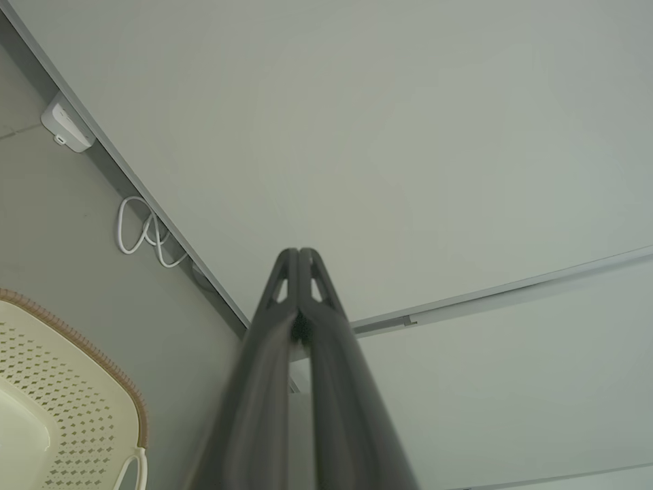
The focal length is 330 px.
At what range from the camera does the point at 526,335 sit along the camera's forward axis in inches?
36.68

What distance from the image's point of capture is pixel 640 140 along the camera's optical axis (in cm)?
61.9

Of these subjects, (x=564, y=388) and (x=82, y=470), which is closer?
(x=82, y=470)

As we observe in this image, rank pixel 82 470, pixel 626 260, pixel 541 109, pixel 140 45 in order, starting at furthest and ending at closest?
1. pixel 626 260
2. pixel 541 109
3. pixel 140 45
4. pixel 82 470

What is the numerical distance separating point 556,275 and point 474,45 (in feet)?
1.87

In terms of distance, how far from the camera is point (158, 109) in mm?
585

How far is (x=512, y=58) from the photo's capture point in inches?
21.36

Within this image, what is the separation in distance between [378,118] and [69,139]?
59.3 centimetres

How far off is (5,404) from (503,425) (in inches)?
54.91

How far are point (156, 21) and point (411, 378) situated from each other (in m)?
1.10

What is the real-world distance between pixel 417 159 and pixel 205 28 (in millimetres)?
434

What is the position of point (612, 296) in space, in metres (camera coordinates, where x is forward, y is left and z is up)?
(0.841, -0.705, -0.127)

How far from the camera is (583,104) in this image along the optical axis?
1.916 feet

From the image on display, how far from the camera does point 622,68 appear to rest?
54.8cm

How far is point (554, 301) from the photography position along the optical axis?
2.809 feet

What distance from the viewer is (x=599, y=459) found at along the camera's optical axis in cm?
135.5

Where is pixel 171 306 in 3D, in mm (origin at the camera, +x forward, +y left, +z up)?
(759, 359, -143)

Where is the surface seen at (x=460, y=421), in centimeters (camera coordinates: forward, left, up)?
(120.6, -47.2, -62.2)

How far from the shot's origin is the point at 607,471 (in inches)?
52.97

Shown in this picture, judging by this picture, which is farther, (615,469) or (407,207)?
(615,469)

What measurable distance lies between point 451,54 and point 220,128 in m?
0.42

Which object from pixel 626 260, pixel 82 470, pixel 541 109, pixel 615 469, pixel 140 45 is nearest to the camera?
pixel 82 470
